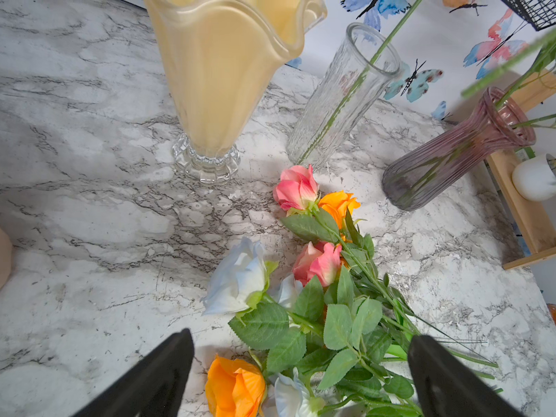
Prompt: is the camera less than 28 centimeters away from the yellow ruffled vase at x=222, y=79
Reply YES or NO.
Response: YES

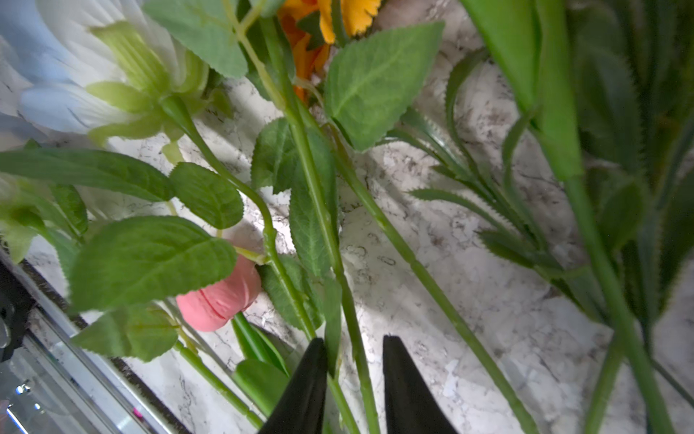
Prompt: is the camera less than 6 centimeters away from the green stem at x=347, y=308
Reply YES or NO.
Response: NO

